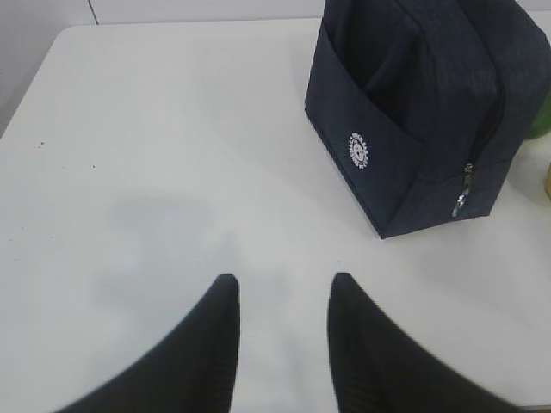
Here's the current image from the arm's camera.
With respect to the gripper tips, the lateral displacement of the bag at (427, 89) is 10 cm to the right.
Distance from the fingertips to the small round white logo: 30 cm.
The remaining forward travel before the fingers are even with the bag at (427, 89) is 21 cm.
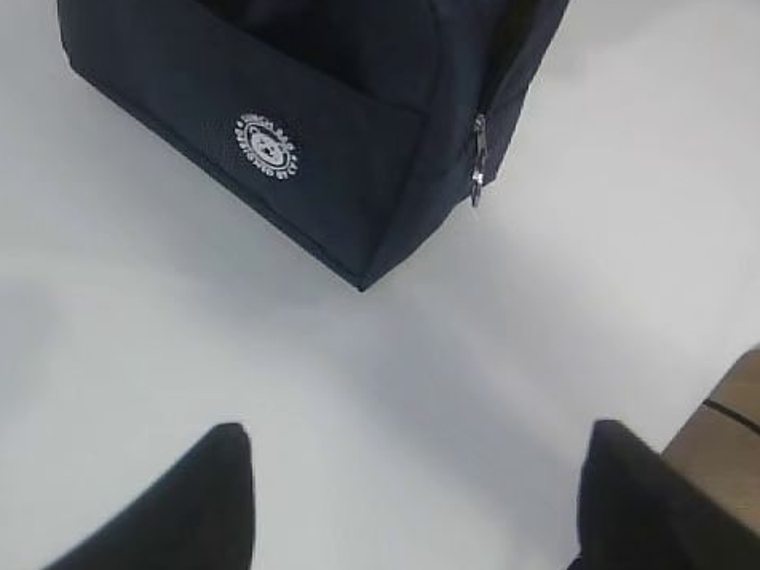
With respect to the gripper tips, the lateral displacement of the small round white logo is 7 cm to the left.
Distance from the fingertips to the bag at (337, 61): 22 cm.
The remaining forward travel before the fingers are even with the small round white logo is 25 cm.
